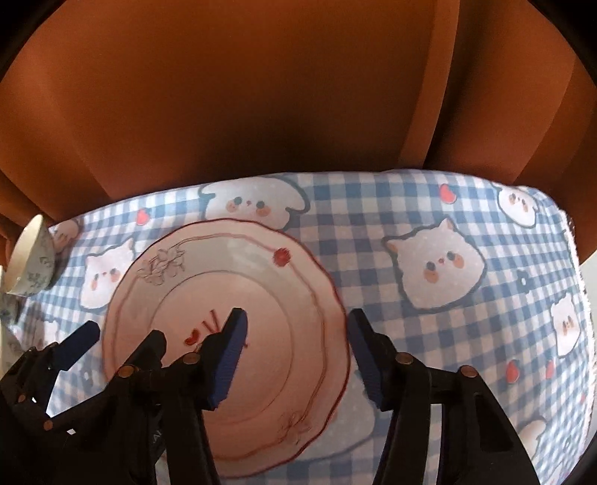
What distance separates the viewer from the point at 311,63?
0.413 ft

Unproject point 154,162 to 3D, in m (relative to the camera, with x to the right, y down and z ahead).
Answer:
(-0.156, -0.103, 0.202)

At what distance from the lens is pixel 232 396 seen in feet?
0.425

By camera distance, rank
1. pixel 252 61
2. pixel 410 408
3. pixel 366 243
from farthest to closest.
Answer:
1. pixel 366 243
2. pixel 252 61
3. pixel 410 408

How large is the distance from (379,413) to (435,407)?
46 mm

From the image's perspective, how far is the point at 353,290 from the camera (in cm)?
17.0

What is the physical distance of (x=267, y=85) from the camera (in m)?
0.144

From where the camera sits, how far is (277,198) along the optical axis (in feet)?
0.703

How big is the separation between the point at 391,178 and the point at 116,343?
282 mm

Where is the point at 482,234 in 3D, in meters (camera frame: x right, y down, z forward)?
(0.199, -0.022, 0.185)

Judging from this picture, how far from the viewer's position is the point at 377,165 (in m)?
0.216

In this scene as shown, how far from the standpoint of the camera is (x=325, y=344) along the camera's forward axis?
12.3 cm

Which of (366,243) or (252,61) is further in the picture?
(366,243)

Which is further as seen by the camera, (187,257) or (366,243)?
(366,243)

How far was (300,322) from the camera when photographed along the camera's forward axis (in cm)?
14.2

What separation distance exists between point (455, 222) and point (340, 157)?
0.447 feet

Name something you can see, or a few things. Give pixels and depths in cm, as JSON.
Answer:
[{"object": "blue-and-white checked tablecloth", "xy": [466, 336], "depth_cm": 14.1}]

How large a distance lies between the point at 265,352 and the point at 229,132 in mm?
188
